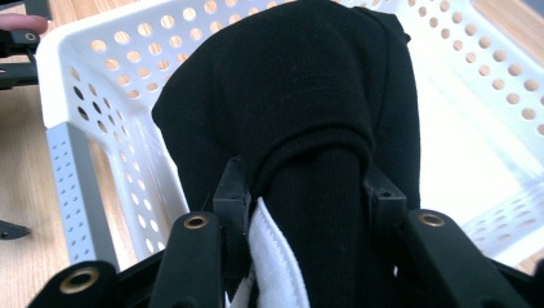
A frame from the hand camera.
Compute the depth of the basket at pixel (x=81, y=71) in camera coordinates.
[1] 32.9 centimetres
[2] 17.6 centimetres
2
Compute the depth of the garment at pixel (x=302, y=108) in camera coordinates.
[1] 13.5 centimetres
[2] 8.0 centimetres
2
Compute the depth of the spot at (x=254, y=201) in camera coordinates.
[1] 4.5 centimetres
[2] 2.4 centimetres
[3] 8.2 centimetres
3
Compute the depth of the spot at (x=427, y=202) in camera coordinates.
[1] 20.3 centimetres
[2] 90.3 centimetres
[3] 42.9 centimetres
[4] 190.2 centimetres
1
Compute the depth of the spot at (x=307, y=31) in camera coordinates.
[1] 19.7 centimetres
[2] 4.2 centimetres
[3] 9.1 centimetres
[4] 42.9 centimetres
3
Compute the depth of the spot at (x=428, y=154) in camera coordinates.
[1] 69.1 centimetres
[2] 21.7 centimetres
[3] 123.2 centimetres
[4] 38.8 centimetres
2
Distance between the garment at pixel (x=302, y=108) and the basket at pixel (x=81, y=71) please
[1] 30.2 centimetres
[2] 9.1 centimetres
[3] 16.5 centimetres
[4] 5.0 centimetres
3
Is the spot at (x=326, y=133) at less than 10 centimetres from the camera?
[1] Yes
[2] No
1
